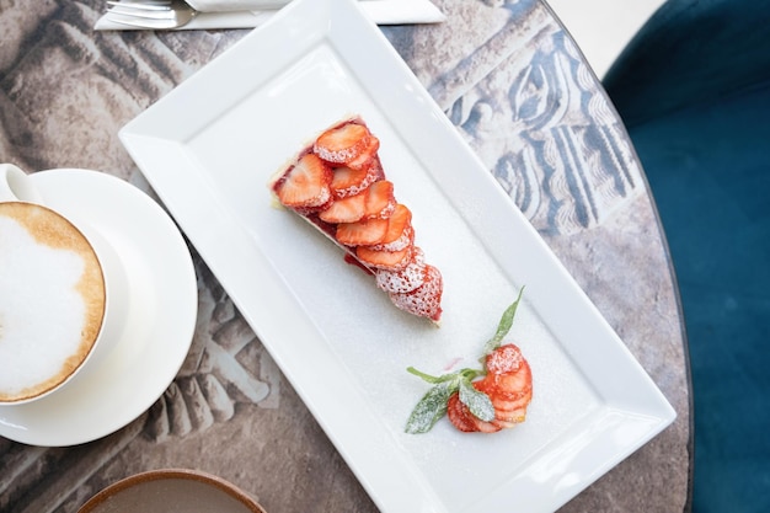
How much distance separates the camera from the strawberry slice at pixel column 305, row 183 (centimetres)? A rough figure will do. Approximately 58 centimeters.
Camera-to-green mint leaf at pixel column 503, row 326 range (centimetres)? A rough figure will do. The green mint leaf at pixel column 503, row 326 sits about 57 centimeters away.
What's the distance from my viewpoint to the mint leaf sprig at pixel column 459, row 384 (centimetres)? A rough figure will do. Somewhere near 57 centimeters.
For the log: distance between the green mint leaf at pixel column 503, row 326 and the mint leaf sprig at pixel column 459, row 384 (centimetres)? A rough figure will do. About 4 centimeters, straight-line.
